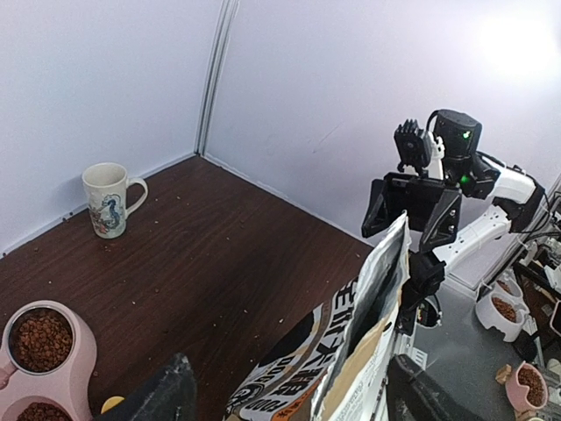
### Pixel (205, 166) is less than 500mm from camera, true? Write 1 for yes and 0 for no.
0

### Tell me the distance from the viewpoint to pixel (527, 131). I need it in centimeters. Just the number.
53.3

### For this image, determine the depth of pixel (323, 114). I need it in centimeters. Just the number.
76.0

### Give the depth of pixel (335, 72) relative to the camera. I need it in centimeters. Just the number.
69.1

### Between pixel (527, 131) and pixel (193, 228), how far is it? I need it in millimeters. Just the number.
841

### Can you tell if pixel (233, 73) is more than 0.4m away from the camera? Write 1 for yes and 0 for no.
1

